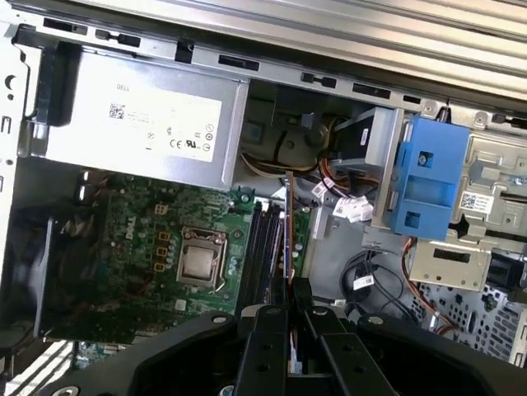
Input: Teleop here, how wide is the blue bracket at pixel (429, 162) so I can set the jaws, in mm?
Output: 46 mm
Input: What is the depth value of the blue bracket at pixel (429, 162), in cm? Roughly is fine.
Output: 23 cm
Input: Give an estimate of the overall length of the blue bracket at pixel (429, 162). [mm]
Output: 81 mm
